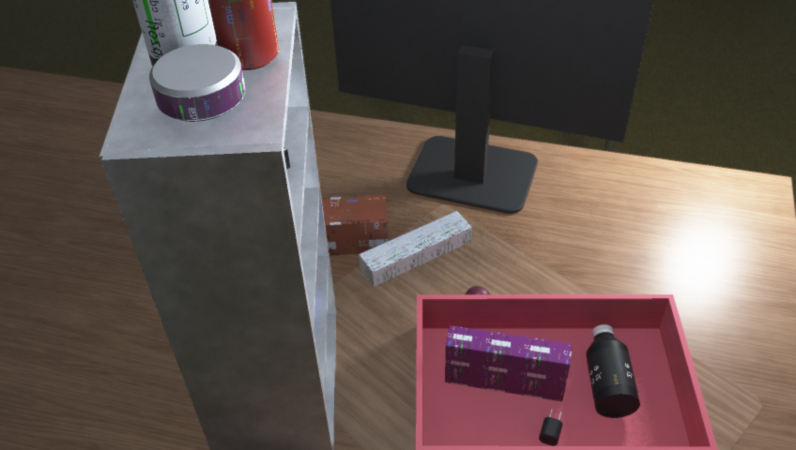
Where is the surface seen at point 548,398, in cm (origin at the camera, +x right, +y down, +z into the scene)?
(21.6, 24.9, 115.8)

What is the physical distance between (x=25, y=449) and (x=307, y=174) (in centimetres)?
55.7

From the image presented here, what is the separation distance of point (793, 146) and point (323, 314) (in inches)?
79.12

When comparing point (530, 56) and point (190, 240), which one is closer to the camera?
point (190, 240)

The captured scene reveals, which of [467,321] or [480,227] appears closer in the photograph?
[467,321]

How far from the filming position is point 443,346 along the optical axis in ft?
4.042

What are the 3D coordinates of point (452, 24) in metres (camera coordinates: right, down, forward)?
(0.089, -0.323, 1.303)

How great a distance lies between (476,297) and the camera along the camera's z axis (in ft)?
3.954

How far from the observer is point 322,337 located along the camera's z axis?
1.072 metres

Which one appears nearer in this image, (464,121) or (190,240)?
(190,240)

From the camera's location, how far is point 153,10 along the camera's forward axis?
75.7 cm

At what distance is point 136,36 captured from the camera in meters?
3.130

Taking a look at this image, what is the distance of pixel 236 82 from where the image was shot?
749mm

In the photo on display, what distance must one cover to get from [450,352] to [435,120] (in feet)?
5.423

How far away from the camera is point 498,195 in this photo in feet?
4.785

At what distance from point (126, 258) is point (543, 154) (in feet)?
2.588

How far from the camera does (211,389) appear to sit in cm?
97.0
